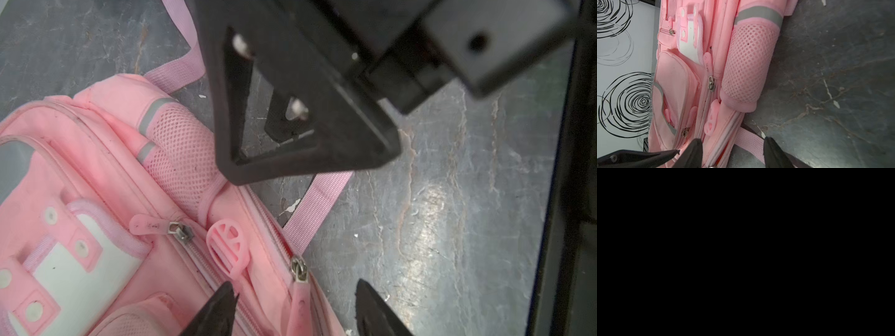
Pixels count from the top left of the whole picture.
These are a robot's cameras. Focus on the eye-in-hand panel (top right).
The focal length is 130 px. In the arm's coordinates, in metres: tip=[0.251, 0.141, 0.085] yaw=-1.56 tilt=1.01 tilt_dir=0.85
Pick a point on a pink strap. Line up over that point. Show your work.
Pink strap: pixel (751, 141)
Where the gripper would land: (782, 124)
Error right in the image ≈ -0.043 m
Error up in the image ≈ -0.028 m
Image right, in the arm's axes = (cos(yaw), sin(yaw)) = (cos(-1.56), sin(-1.56)) = (0.011, -1.000)
Image up, in the arm's axes = (-sin(yaw), cos(yaw)) = (1.000, 0.011)
Move = error right × image right + error up × image up = -0.043 × (0.011, -1.000) + (-0.028) × (1.000, 0.011) = (-0.028, 0.043) m
Goal = tip + move = (0.251, 0.141) + (-0.028, 0.043) = (0.223, 0.184) m
Length of the move = √((-0.028)² + 0.043²) = 0.051 m
Lined up before the move (within 0.02 m)? 0.051 ≥ 0.02, so no
